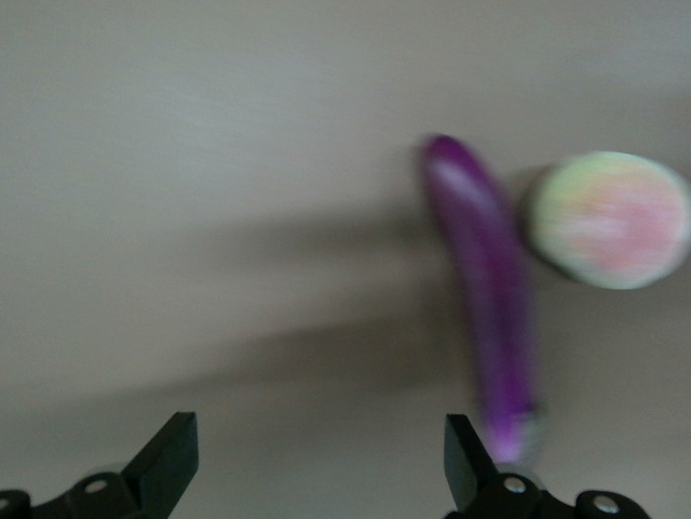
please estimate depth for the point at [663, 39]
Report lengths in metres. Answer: It's 0.250 m away.
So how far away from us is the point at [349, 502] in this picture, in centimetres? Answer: Its depth is about 30.9 cm.
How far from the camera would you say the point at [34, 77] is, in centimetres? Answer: Approximately 22.2 cm.
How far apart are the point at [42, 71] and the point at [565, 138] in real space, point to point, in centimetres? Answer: That's roughly 30.1 cm.
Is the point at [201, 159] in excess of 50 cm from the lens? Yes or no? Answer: No
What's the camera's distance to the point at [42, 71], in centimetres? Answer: Looks like 22.1 cm.
